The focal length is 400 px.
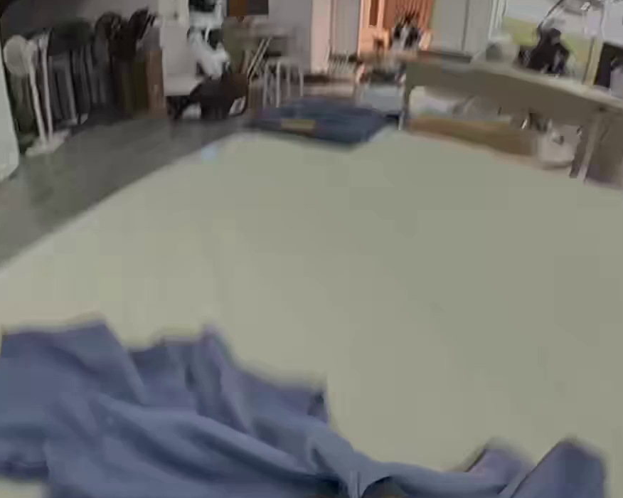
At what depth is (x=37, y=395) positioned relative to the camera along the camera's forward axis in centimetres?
24.8

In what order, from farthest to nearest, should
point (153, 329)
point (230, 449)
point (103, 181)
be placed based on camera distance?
point (103, 181), point (153, 329), point (230, 449)

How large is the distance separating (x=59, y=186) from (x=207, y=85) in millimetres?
1502

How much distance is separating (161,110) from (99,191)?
6.872ft

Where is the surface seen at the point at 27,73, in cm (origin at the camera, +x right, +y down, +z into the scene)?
(-245.1, -157.5, 278.4)

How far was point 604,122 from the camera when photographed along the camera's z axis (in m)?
1.23

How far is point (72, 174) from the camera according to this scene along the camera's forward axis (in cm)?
254.8

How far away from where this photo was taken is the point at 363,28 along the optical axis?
5.79 m

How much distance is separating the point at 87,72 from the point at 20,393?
4740 millimetres

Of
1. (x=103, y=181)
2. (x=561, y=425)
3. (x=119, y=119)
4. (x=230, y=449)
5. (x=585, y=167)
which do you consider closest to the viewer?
(x=230, y=449)

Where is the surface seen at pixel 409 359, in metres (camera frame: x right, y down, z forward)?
(0.081, 0.091, 0.320)

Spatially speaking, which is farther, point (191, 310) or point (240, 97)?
point (240, 97)

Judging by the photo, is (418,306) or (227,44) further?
(227,44)

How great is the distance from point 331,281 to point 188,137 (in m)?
2.97

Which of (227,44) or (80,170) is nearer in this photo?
(80,170)

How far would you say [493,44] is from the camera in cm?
505.6

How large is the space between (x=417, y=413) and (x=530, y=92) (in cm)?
136.2

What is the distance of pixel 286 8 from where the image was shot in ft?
17.31

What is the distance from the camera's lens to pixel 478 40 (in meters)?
5.13

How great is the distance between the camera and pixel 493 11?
4.93m

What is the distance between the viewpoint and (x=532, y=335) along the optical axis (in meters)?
0.34

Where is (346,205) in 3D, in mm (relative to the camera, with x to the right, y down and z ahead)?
(48, -60, 562)

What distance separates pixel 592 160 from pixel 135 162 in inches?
105.20
